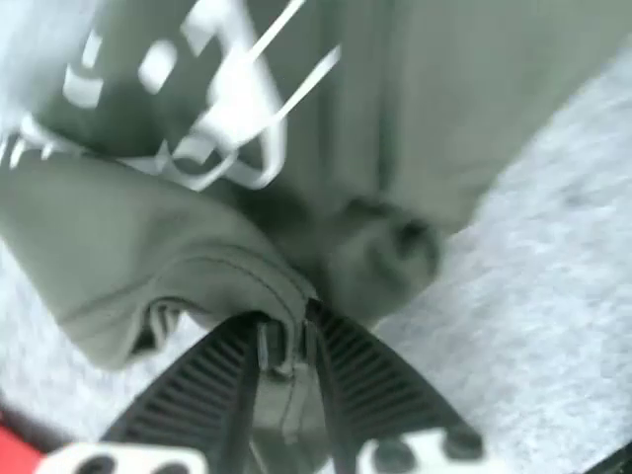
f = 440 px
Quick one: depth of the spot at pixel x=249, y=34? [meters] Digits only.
0.140
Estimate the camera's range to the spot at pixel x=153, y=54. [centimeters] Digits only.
14.1
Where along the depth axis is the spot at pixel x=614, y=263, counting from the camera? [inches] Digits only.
7.7
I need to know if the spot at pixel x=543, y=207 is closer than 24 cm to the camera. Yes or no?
Yes
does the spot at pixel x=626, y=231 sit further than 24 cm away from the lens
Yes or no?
No
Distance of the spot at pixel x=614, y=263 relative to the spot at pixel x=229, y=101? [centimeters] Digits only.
17.6
